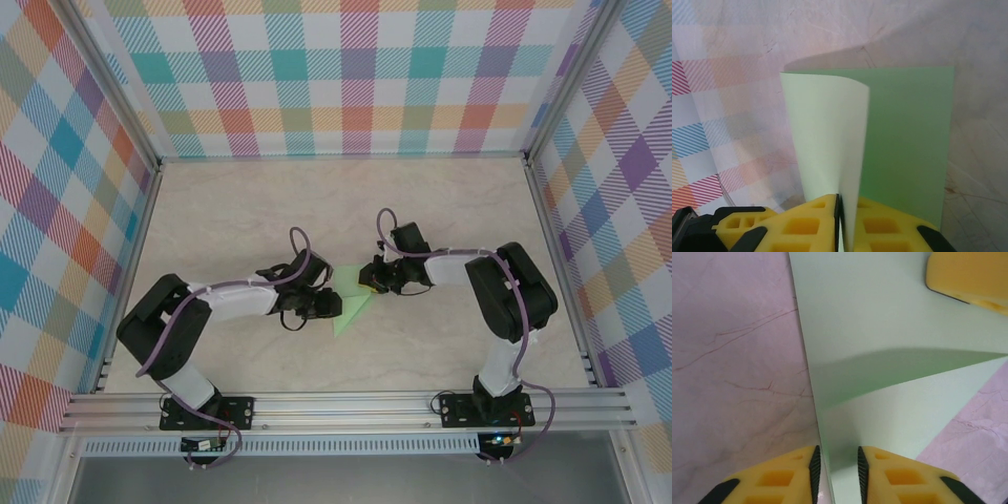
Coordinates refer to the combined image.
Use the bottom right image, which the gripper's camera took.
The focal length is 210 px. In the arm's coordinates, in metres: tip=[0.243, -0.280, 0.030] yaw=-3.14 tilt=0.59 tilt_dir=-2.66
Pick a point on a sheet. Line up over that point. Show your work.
Sheet: at (882, 331)
Spot straight below the gripper: (828, 447)
Offset right in the image ≈ 0.028 m
Offset up in the image ≈ 0.056 m
Image right, in the arm's axes = (cos(yaw), sin(yaw)) = (cos(-3.14), sin(-3.14)) = (-1.000, -0.002)
Image up, in the arm's axes = (-sin(yaw), cos(yaw)) = (0.002, -1.000)
Move = offset right · image right + offset up · image up = 0.028 · (-1.000, -0.002) + 0.056 · (0.002, -1.000) = (-0.028, -0.056) m
Goal = tip + move = (0.243, -0.280) + (-0.028, -0.056) = (0.215, -0.336) m
Length of the move = √((-0.028)² + (-0.056)²) = 0.063 m
Lined up before moving (within 0.02 m)? 0.063 ≥ 0.02, so no
